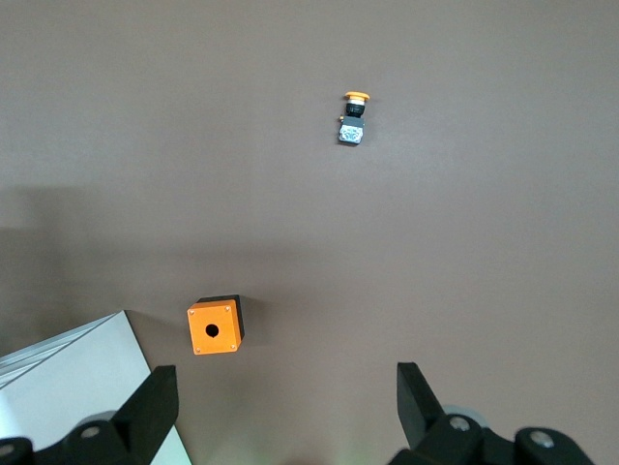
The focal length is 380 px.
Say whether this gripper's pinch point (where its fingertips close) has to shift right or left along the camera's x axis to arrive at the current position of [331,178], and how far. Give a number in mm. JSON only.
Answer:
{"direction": "right", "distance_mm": 43}

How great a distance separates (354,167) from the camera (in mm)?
621

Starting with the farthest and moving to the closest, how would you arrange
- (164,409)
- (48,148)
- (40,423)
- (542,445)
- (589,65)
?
(48,148) → (589,65) → (40,423) → (164,409) → (542,445)

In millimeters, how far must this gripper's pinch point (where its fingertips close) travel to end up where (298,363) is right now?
534

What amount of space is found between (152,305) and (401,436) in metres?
0.511

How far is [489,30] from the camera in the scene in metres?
0.585

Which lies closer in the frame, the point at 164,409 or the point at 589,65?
the point at 164,409

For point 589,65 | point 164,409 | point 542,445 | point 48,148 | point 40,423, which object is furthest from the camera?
point 48,148

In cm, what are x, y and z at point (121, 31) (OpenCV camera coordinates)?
(-31.2, -33.1, 60.7)

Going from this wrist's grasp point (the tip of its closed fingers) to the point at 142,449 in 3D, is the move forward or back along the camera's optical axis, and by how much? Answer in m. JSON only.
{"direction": "back", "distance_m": 0.045}

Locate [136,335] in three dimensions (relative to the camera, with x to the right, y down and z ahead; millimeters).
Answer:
(-316, 183, 672)

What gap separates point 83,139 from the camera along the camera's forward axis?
631mm

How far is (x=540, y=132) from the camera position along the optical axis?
0.602m

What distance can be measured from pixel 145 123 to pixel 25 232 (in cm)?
29.4

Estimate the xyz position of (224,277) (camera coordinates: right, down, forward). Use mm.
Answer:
(-152, 76, 654)

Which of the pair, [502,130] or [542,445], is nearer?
[542,445]

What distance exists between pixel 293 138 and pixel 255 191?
109mm

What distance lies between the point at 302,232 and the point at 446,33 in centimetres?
39.2

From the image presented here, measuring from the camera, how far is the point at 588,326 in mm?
641

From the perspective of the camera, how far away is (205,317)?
23.65 inches

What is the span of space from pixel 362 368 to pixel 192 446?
353 mm

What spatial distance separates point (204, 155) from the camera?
0.628m

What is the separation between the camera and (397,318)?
652 mm

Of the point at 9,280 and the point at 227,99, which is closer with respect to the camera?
the point at 227,99

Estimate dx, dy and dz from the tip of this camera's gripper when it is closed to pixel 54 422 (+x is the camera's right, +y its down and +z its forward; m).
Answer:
(-0.290, 0.161, 0.270)

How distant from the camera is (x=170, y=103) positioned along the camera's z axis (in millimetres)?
619

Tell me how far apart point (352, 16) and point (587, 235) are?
1.734 ft
